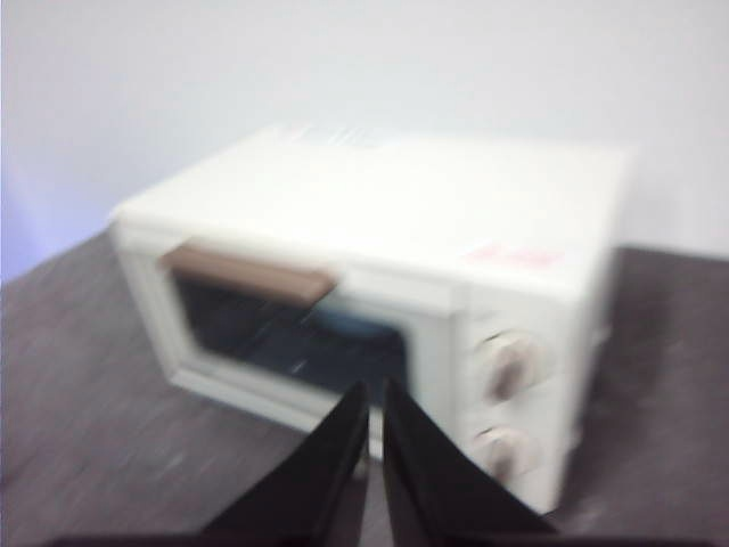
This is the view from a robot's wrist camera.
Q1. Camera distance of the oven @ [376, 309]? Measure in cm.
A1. 32.3 centimeters.

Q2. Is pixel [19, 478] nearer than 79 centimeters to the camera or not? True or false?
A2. True.

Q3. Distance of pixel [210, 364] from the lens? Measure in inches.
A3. 18.1 inches.

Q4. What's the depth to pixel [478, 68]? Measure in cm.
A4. 61.6 centimeters.

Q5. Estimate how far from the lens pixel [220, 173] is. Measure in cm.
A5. 44.5 centimeters.

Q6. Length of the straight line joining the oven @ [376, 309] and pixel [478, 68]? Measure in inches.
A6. 16.3 inches.

